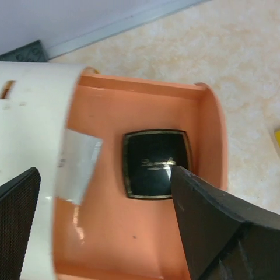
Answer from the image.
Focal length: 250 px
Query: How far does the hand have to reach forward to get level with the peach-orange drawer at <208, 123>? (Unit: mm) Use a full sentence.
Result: In the pointing direction, the distance still to close between the jaws and the peach-orange drawer at <208, 123> is 70 millimeters.
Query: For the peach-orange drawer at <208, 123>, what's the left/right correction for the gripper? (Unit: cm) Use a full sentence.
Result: The horizontal offset in the image from the tool tip to the peach-orange drawer at <208, 123> is 9.0 centimeters to the right.
